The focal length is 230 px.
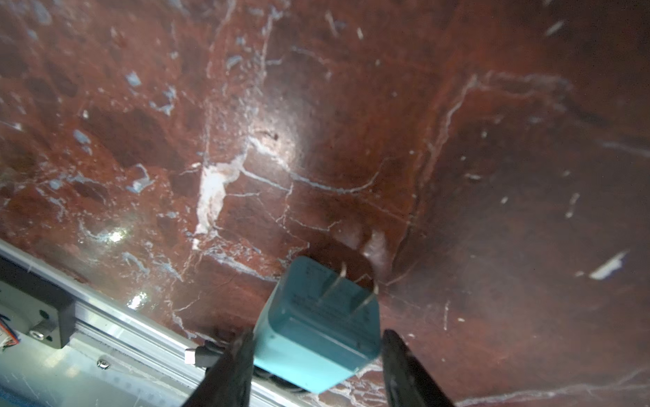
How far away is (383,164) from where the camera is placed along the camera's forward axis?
0.076 meters

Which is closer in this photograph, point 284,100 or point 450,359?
point 284,100

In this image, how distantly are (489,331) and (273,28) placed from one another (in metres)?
0.135

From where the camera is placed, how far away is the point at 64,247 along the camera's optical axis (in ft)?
0.408

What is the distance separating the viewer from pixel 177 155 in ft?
0.282

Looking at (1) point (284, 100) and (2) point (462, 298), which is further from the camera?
(2) point (462, 298)

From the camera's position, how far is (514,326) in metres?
0.102

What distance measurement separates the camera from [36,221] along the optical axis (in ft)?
0.385

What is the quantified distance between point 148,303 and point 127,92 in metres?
0.119

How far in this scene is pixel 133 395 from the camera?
8.46 inches

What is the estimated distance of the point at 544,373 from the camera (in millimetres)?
114

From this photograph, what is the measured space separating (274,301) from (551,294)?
0.335 feet

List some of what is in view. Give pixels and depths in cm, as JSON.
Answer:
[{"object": "aluminium rail", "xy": [133, 331], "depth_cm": 16.0}, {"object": "teal plug", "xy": [318, 321], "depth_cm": 8.0}]

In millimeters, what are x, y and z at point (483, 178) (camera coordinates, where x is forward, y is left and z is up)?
(74, -48, 7)

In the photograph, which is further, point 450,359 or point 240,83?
point 450,359

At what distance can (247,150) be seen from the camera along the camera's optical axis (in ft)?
0.265

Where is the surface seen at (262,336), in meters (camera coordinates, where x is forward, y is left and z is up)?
(0.085, 0.023, -0.046)

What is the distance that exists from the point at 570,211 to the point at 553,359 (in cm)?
7.5
